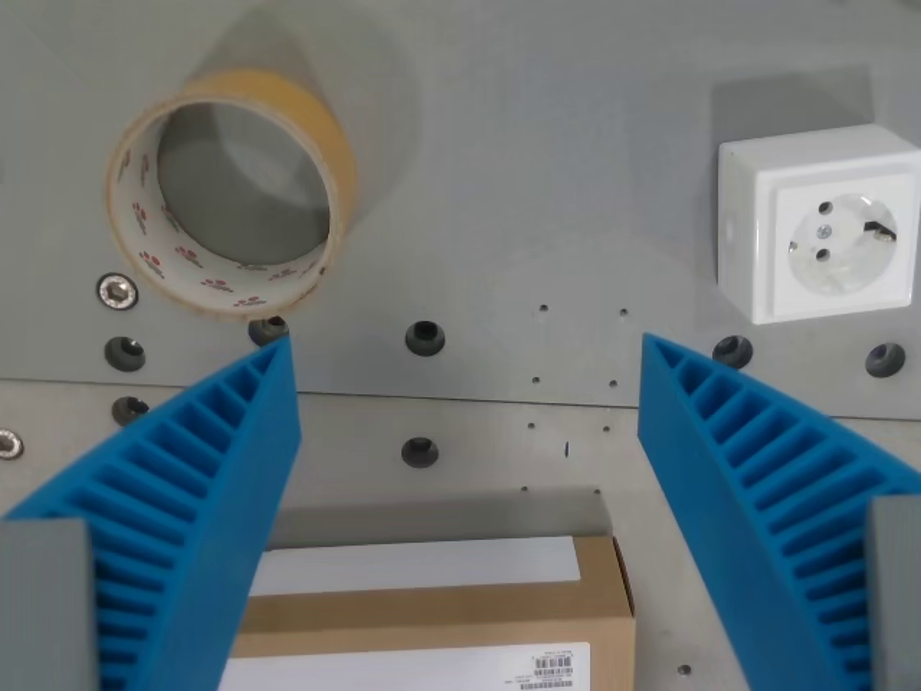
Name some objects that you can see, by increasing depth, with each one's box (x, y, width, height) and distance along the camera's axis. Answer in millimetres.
1. yellow tape roll: [105, 69, 252, 251], 339 mm
2. white power socket: [718, 125, 203, 199], 339 mm
3. cardboard box: [220, 537, 415, 154], 393 mm

